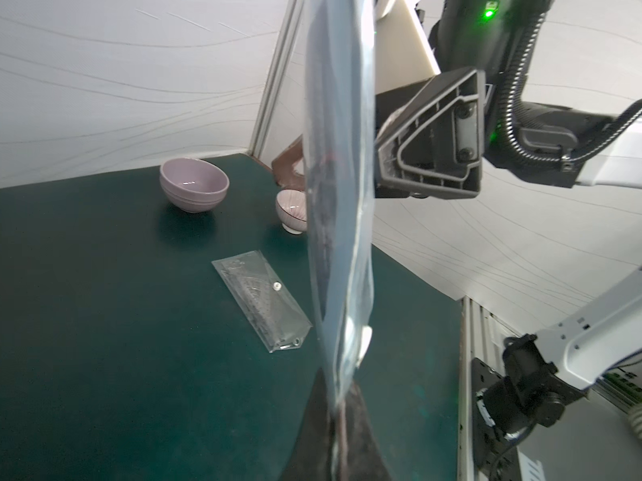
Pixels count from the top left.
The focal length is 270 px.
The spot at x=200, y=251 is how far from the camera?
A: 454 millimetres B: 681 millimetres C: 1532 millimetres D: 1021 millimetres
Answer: A
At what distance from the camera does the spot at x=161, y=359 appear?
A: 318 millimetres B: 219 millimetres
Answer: A
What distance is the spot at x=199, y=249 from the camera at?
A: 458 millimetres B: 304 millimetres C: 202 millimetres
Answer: A
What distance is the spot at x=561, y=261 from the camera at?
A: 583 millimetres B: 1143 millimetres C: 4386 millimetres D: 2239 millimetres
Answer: A
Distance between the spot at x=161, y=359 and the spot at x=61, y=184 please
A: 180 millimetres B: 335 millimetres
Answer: B
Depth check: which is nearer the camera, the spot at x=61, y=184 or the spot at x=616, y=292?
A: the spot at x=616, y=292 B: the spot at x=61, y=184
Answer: A
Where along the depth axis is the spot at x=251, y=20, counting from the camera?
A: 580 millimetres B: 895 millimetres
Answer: A
